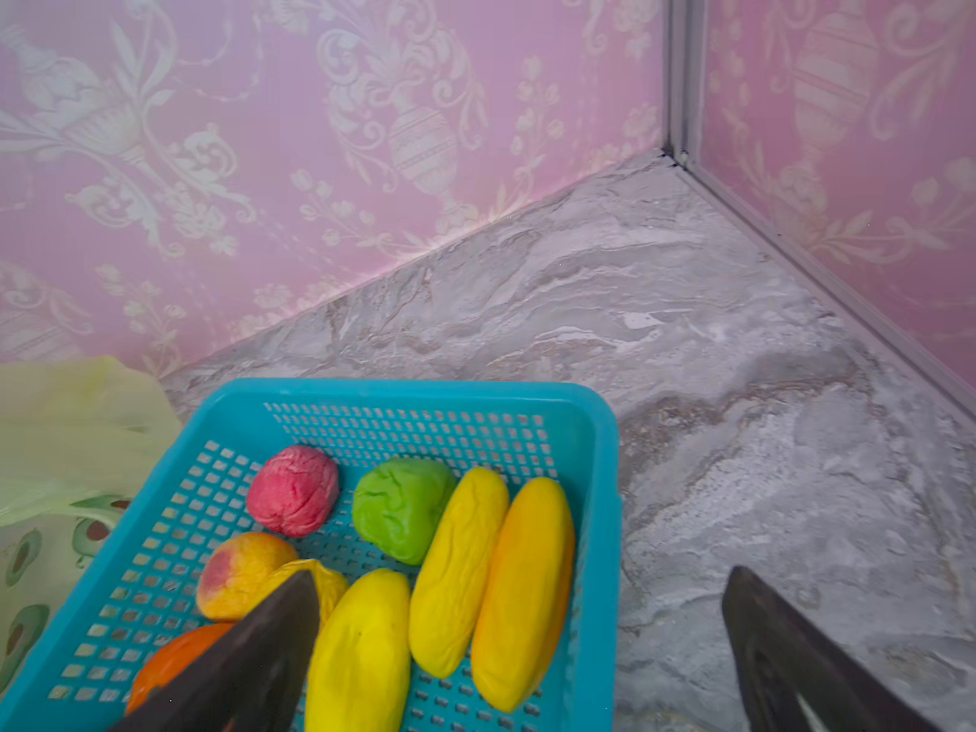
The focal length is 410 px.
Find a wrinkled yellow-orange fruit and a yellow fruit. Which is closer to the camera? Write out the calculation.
Wrinkled yellow-orange fruit: pixel (255, 552), depth ≈ 31.0 cm
Yellow fruit: pixel (454, 573), depth ≈ 26.8 cm
Compare the depths: 26.8 < 31.0
Answer: yellow fruit
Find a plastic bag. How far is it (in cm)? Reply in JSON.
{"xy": [32, 468], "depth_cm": 32.9}
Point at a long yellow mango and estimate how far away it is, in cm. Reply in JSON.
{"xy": [532, 568], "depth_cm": 25.3}
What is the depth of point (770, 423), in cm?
31.0
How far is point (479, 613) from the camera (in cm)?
26.7
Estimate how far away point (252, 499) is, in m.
0.329
